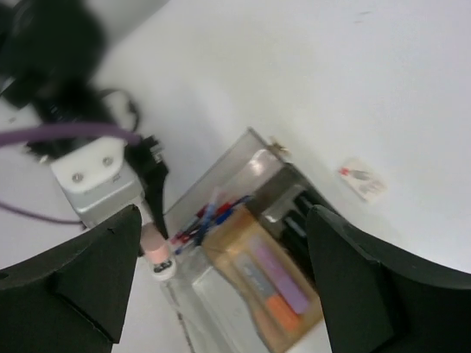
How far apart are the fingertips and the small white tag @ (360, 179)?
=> That's about 0.336 metres.
